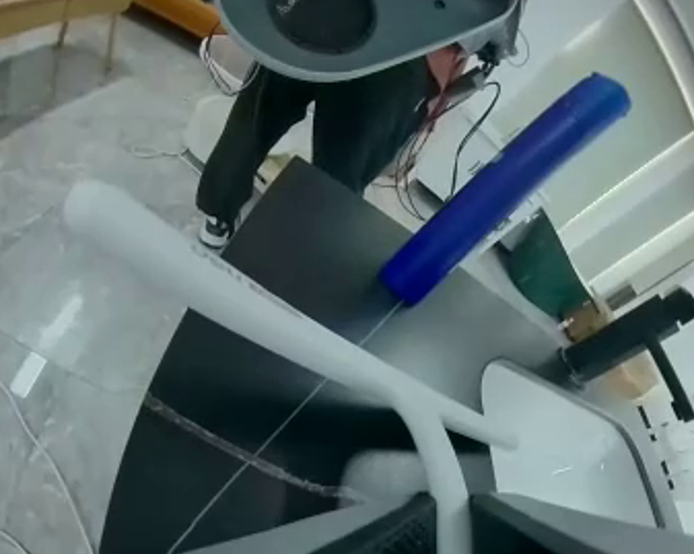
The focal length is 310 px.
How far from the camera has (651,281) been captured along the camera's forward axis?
9.982ft

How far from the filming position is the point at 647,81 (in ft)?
6.04

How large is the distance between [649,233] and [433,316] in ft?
14.16

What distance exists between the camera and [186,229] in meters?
1.17

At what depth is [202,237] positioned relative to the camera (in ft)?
3.82

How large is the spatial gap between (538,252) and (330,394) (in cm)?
295.4

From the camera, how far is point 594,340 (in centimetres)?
30.2

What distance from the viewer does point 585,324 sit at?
2641mm

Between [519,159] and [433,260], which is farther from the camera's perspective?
[433,260]

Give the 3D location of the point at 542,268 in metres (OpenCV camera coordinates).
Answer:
(1.792, -0.144, 2.548)

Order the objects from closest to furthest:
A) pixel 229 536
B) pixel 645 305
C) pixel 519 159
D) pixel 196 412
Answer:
pixel 229 536 < pixel 196 412 < pixel 519 159 < pixel 645 305

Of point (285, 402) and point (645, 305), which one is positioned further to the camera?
point (645, 305)

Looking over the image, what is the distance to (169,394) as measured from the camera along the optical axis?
12.3cm

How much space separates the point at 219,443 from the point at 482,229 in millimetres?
176

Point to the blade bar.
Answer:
[266,307]

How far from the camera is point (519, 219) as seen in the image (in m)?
2.44

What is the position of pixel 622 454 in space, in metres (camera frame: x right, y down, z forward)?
(0.413, 0.265, 0.299)

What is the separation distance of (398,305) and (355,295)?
0.04 meters

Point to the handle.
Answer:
(447,544)
